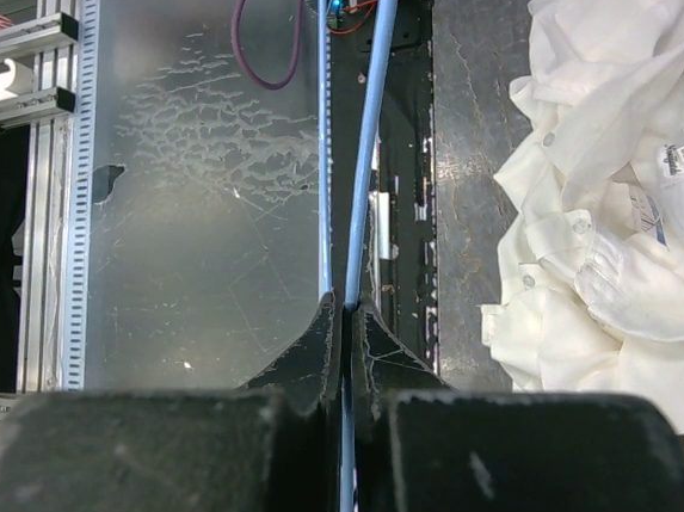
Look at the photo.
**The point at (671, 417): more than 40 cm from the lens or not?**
No

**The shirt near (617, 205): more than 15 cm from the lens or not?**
Yes

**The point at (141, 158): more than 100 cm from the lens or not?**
No

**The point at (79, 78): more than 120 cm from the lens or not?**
No

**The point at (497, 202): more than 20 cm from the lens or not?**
Yes

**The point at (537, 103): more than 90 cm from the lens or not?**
No

